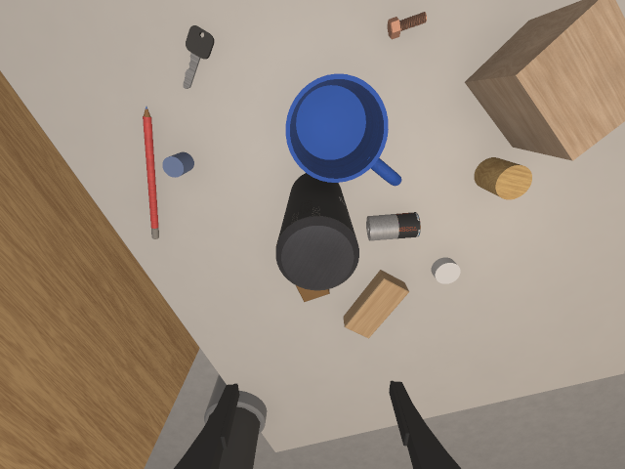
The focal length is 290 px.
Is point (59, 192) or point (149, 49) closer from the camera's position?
point (149, 49)

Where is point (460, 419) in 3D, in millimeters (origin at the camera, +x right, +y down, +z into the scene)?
(863, 1080, 1693)

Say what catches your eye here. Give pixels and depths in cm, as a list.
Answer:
- battery (393,226): 28.9 cm
- mug (339,130): 27.1 cm
- cylinder (178,164): 26.3 cm
- can (316,236): 17.3 cm
- pen (150,173): 28.6 cm
- block (375,304): 33.3 cm

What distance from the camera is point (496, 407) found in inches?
64.91

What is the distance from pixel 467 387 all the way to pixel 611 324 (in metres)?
0.197

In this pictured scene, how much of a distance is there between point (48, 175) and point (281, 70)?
1.941 ft

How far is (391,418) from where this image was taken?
0.450m

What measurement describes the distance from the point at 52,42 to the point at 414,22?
0.303m

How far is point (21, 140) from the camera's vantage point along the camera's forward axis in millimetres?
548

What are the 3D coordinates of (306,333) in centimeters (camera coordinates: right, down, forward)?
(-0.8, 13.0, 37.9)

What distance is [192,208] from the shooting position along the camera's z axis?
0.308 metres

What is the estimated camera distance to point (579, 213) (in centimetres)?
30.8

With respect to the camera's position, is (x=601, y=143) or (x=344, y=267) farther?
(x=601, y=143)

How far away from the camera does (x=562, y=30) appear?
0.602 feet

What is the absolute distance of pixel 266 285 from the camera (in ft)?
1.143

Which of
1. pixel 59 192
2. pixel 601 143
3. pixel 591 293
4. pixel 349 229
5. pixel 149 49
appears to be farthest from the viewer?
pixel 59 192

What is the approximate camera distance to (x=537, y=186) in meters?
0.296

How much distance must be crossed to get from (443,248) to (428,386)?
22.5cm
